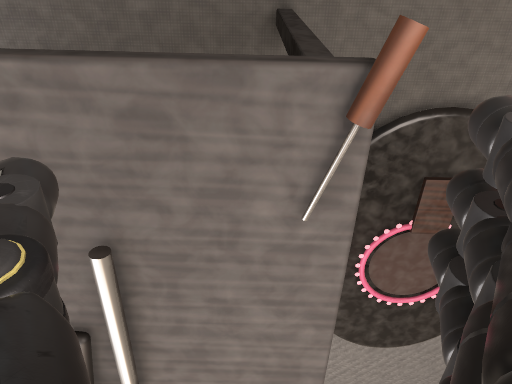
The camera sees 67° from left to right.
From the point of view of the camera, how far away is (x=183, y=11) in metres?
1.056

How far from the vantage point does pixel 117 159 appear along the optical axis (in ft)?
1.458

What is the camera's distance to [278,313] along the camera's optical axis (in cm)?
58.0

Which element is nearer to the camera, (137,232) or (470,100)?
(137,232)

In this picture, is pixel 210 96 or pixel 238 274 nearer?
pixel 210 96

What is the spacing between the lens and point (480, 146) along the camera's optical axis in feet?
0.445

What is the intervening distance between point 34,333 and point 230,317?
20.78 inches

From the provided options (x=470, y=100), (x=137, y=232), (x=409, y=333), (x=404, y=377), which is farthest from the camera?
(x=404, y=377)

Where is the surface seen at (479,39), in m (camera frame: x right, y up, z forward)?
(0.640, 0.437, 1.105)

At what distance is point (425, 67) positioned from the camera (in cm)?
114.3

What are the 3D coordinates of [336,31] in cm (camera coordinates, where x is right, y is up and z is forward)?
(22.7, 45.3, 108.8)

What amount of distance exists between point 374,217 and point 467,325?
1313mm

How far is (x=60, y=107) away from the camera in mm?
412

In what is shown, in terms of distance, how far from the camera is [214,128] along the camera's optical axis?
427 millimetres

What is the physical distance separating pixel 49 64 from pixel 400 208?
120.2cm

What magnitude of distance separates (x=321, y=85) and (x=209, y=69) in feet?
0.385

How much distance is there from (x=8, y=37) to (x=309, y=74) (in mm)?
1064

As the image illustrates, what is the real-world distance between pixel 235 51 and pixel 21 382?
113.2cm

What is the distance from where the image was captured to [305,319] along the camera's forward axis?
1.927 feet

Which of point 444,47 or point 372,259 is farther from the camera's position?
point 372,259

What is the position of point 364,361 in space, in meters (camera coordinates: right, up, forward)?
(0.521, -0.814, 1.853)

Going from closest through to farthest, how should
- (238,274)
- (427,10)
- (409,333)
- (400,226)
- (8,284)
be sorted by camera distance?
(8,284)
(238,274)
(427,10)
(400,226)
(409,333)

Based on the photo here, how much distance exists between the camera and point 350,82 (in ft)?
1.321
